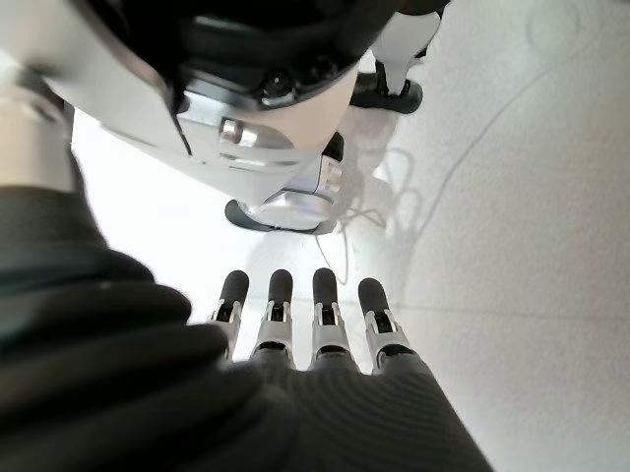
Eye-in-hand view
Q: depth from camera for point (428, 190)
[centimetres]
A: 62.1 cm
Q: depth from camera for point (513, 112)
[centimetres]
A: 63.3 cm
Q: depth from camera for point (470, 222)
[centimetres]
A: 61.7 cm
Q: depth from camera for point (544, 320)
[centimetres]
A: 60.6 cm
